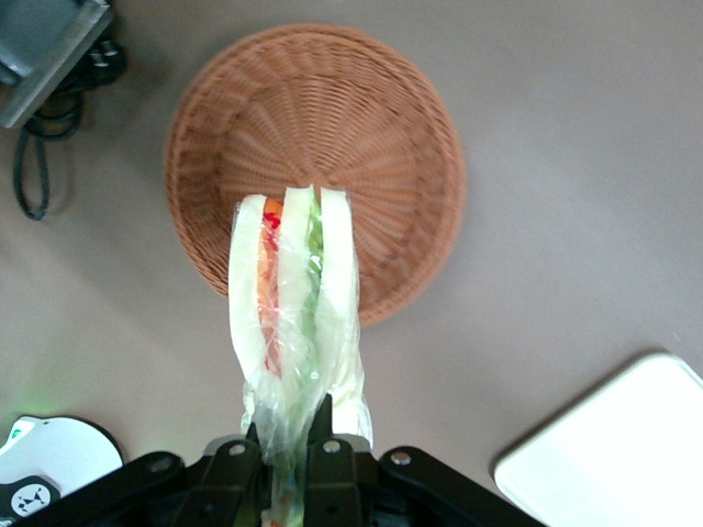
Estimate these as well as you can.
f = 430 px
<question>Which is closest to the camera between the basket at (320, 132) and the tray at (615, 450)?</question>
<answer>The basket.</answer>
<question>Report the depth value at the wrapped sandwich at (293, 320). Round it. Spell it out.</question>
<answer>Fifteen centimetres.</answer>
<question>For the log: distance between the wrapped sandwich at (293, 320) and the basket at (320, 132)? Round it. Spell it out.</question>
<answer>Thirty-three centimetres.</answer>
